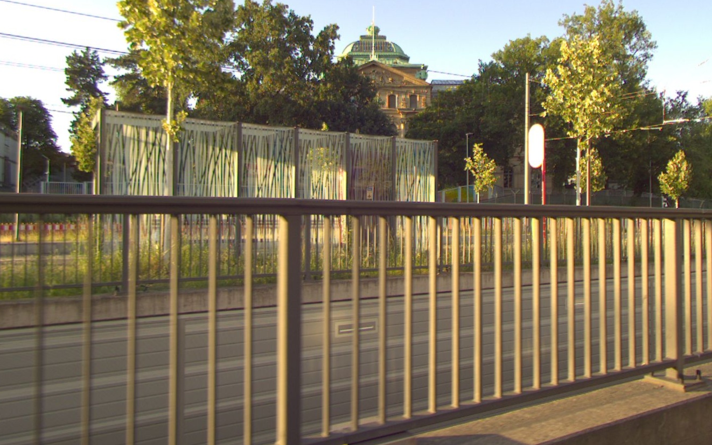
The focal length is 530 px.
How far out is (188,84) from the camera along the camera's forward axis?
28.2 feet

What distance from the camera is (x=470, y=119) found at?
2309 inches

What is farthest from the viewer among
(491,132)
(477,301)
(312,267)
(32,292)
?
(491,132)

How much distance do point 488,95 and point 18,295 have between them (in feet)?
177

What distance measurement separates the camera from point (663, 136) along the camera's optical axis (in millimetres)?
53795

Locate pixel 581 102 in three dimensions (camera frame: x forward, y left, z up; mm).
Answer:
(12549, -5397, 2759)

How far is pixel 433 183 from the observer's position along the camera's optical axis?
12634mm

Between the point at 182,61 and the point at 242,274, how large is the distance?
3200mm

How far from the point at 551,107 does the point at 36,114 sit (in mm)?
81789

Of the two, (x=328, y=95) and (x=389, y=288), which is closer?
(x=389, y=288)

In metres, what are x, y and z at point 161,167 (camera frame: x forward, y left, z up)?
(8.20, 3.00, 0.82)

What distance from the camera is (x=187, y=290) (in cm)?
680

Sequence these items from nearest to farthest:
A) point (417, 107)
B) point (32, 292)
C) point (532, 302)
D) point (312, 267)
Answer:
point (32, 292) → point (312, 267) → point (532, 302) → point (417, 107)

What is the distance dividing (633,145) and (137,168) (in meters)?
57.8

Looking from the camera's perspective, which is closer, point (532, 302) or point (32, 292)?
point (32, 292)

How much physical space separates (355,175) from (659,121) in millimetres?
52226

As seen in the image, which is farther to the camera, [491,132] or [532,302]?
[491,132]

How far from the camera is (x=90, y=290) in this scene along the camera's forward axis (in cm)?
638

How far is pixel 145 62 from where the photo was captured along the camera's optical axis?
8.01 m

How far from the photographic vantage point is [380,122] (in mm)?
51694

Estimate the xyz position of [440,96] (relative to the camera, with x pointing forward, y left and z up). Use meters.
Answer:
(63.84, -10.33, 14.80)

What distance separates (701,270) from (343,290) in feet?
17.2

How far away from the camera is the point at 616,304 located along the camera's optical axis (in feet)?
36.0
